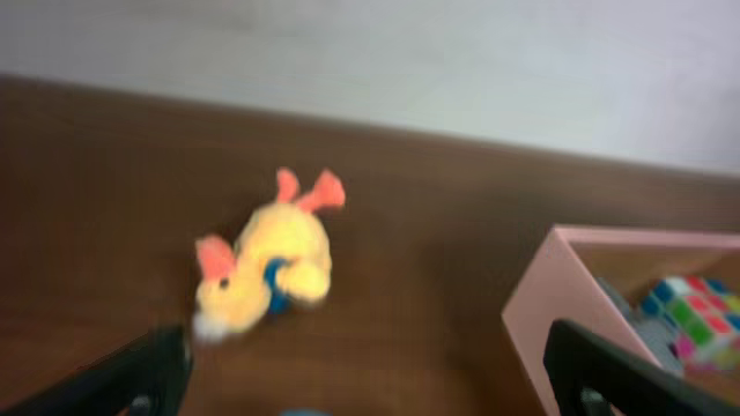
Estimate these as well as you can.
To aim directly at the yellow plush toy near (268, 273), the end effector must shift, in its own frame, down.
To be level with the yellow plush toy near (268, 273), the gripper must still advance 15.1 cm.
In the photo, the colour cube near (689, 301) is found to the right of the gripper.
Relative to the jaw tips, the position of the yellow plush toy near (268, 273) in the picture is higher.
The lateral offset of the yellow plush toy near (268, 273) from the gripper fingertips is 7.3 cm to the left.
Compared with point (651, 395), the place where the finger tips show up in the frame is higher.
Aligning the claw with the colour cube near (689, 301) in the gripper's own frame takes 25.5 cm to the right and 12.5 cm down.
